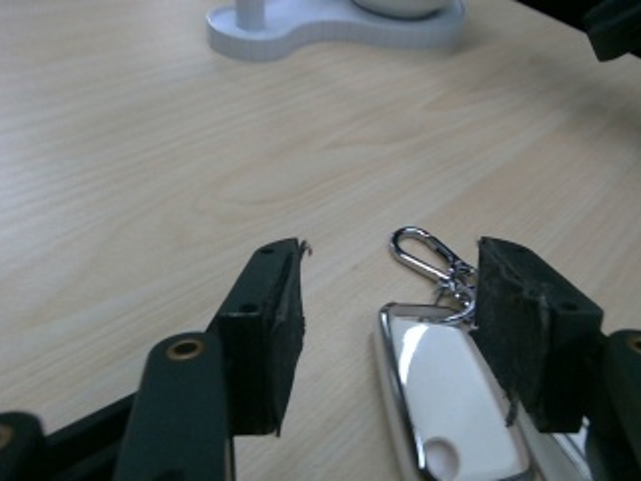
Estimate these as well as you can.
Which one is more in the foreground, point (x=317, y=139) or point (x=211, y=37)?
Point (x=317, y=139).
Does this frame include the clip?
Yes.
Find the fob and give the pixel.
(x=447, y=393)
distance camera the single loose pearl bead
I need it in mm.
I can't tell, because I don't see any single loose pearl bead.
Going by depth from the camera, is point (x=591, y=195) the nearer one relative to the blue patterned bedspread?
I'd need a view that shows the blue patterned bedspread, and this one doesn't.
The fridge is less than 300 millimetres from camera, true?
No fridge in view, so I can't say.
